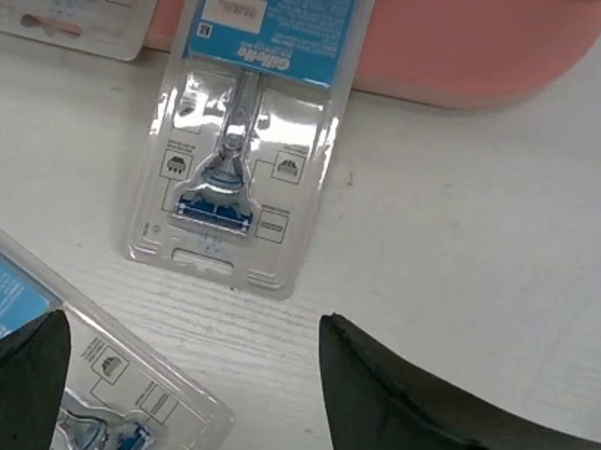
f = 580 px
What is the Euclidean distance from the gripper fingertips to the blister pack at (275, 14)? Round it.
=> about 22 cm
